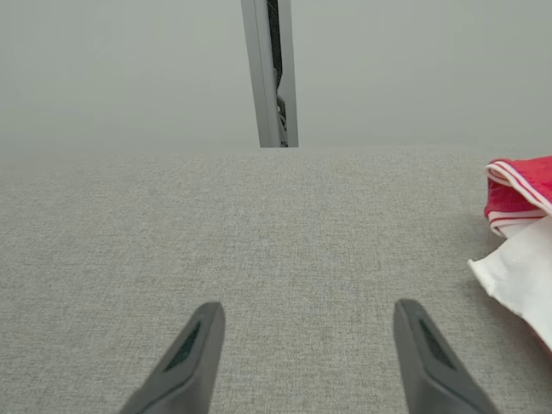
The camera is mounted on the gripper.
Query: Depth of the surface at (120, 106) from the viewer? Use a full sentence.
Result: In this image, the depth of the surface at (120, 106) is roughly 663 mm.
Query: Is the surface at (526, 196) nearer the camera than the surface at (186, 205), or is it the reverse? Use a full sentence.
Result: When the surface at (526, 196) and the surface at (186, 205) are compared by distance to the camera, the closer is the surface at (526, 196).
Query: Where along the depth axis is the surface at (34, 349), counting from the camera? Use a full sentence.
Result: The image puts the surface at (34, 349) at a depth of 201 mm.
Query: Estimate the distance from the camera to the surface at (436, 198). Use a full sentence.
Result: The distance from the camera to the surface at (436, 198) is 296 mm.
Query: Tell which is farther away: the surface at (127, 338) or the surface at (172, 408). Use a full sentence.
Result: Given the surface at (127, 338) and the surface at (172, 408), the farther one from the lens is the surface at (127, 338).
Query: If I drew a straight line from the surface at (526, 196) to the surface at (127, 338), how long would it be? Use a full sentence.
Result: The direct distance between the surface at (526, 196) and the surface at (127, 338) works out to 207 mm.
